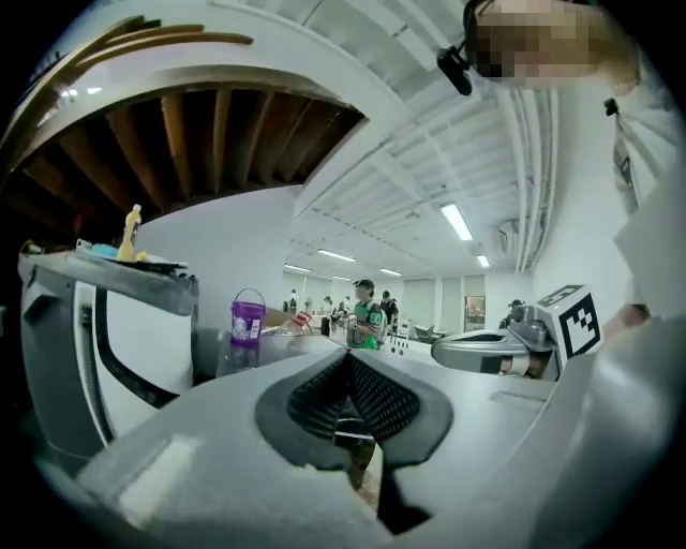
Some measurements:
### Depth of the surface at [403, 265] from the viewer in metres? Just the number.
5.22

### Depth of the surface at [294, 183] from the viewer in metres? Just the number.
1.84

### Depth of the surface at [288, 133] from the viewer in metres? Just the number.
0.97

### Depth of the surface at [325, 312] from the viewer in metres? Just the number.
4.99

### Depth of the surface at [487, 321] from the viewer in metres? Just the number.
4.04

### Depth of the surface at [375, 163] from the viewer in metres? Just the number.
1.35

### The surface at [346, 194]: less than 5 m from camera? Return a boolean.
True

